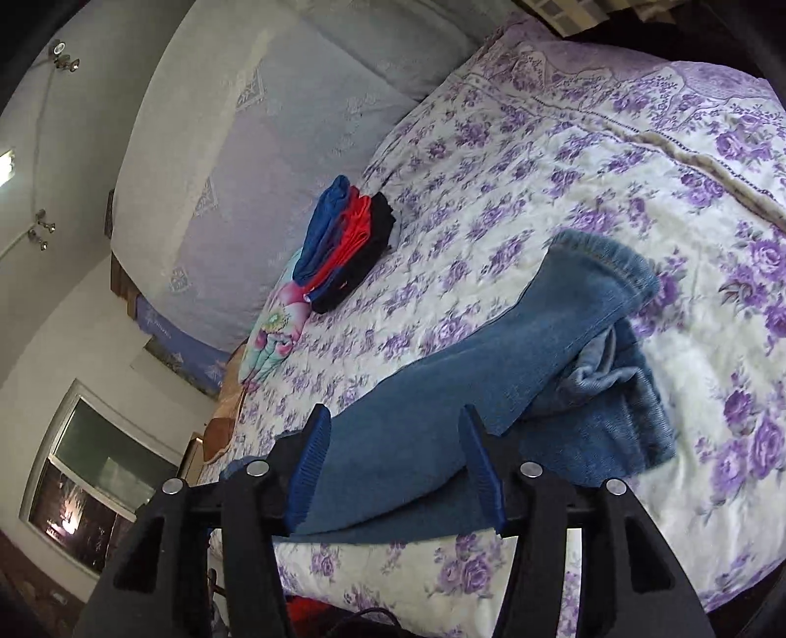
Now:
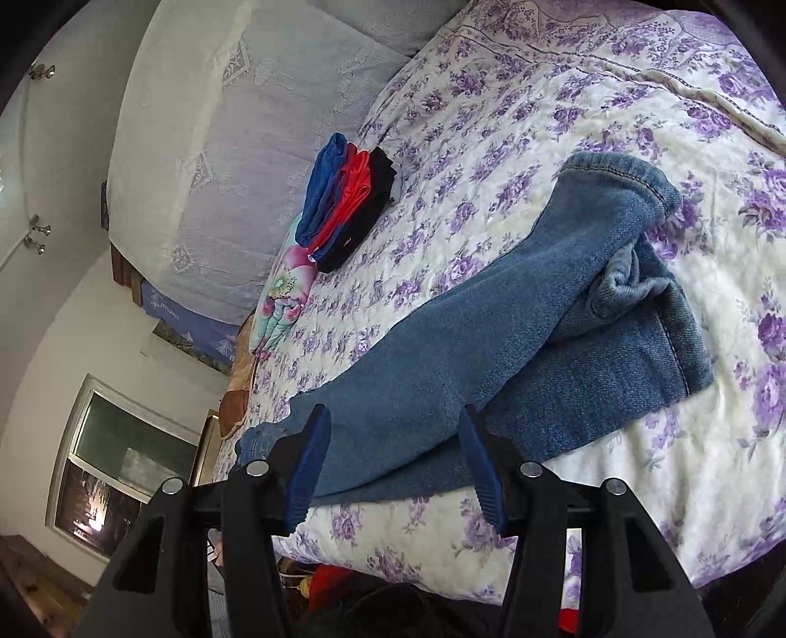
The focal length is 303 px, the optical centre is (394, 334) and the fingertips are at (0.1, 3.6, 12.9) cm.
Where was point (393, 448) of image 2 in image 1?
[374, 497]
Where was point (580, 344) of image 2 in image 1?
[550, 422]
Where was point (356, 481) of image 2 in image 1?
[337, 524]
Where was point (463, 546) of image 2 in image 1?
[435, 590]
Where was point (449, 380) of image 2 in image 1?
[431, 439]
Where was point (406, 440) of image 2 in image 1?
[387, 491]
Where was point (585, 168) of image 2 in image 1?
[572, 248]
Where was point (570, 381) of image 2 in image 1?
[538, 454]
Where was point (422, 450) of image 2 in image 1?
[401, 502]
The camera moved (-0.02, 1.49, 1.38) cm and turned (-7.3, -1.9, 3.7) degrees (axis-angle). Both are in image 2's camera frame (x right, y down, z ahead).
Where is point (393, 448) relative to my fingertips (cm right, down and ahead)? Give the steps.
In image 1: (374, 497)
Lens distortion: too large to triangulate
Depth: about 20.4 cm
Right of the camera: about -0.1 cm
Down from the camera: about 8.0 cm
From the fingertips = (right, down, depth) - fingertips = (-0.1, 8.0, 20.4) - (0.1, 3.6, 12.9) = (-0.2, 4.4, 7.5) cm
Is that point where the fingertips would close? no
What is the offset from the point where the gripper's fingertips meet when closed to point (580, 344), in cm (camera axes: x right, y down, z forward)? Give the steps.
In image 1: (550, 422)
Lens distortion: too large to triangulate
Depth: about 11.7 cm
Right of the camera: about 8.3 cm
Down from the camera: about 0.4 cm
From the fingertips = (right, down, depth) - fingertips = (8.3, 0.4, 11.7) - (0.1, 3.6, 12.9) = (8.2, -3.2, -1.2) cm
Is that point where the fingertips would close? no
